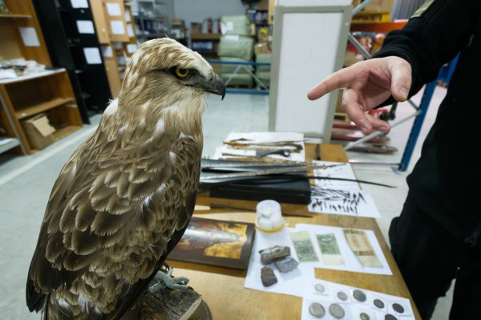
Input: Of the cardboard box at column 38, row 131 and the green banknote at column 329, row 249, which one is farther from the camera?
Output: the cardboard box
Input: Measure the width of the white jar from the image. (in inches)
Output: around 2.8 inches
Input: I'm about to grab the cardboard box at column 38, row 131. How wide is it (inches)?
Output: around 9.6 inches
